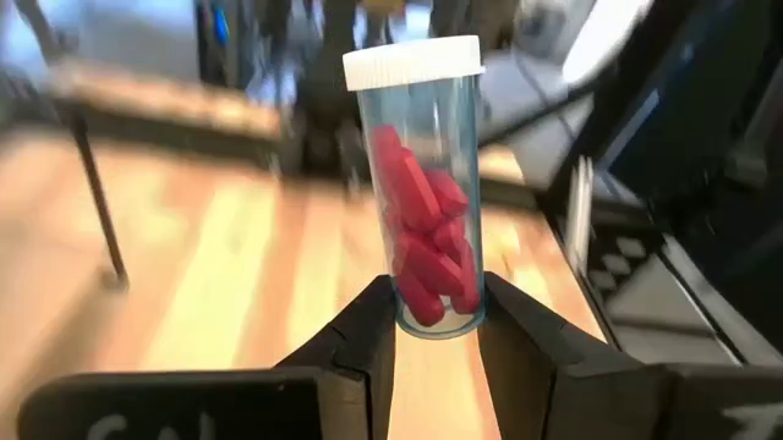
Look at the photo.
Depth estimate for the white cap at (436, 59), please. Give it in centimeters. ~6.9 cm
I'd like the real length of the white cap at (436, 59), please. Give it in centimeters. ~2.6 cm
